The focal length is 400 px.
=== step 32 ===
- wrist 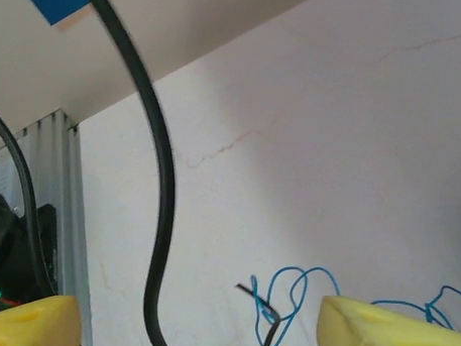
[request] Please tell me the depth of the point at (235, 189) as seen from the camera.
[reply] approx. 0.430 m
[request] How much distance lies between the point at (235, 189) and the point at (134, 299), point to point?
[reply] approx. 0.154 m
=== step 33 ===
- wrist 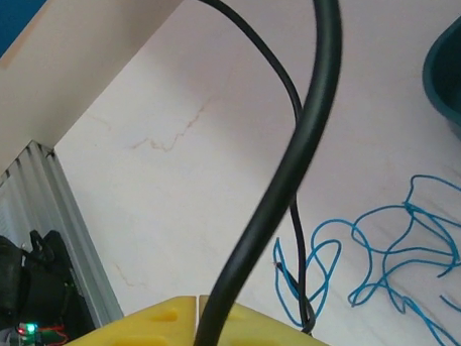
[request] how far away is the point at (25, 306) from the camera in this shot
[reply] approx. 0.397 m
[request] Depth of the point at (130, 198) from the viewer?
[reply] approx. 0.485 m
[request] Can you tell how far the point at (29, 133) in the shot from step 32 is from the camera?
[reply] approx. 0.643 m
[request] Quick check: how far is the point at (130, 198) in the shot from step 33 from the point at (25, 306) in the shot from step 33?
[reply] approx. 0.167 m
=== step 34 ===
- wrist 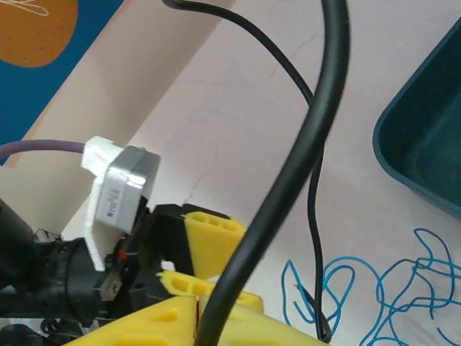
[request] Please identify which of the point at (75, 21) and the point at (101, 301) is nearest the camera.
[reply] the point at (101, 301)
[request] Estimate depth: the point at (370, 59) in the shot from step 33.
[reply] approx. 0.394 m
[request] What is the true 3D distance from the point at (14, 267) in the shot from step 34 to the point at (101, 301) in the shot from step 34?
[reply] approx. 0.060 m
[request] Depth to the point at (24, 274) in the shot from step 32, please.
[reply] approx. 0.404 m
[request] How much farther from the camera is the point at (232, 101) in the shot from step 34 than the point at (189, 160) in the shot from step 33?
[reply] 0.112 m
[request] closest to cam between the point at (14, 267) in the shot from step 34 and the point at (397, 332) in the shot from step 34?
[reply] the point at (14, 267) in the shot from step 34
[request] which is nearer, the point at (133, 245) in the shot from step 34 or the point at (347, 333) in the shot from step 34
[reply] the point at (133, 245) in the shot from step 34
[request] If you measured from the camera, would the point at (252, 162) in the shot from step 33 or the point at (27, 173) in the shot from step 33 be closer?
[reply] the point at (252, 162) in the shot from step 33
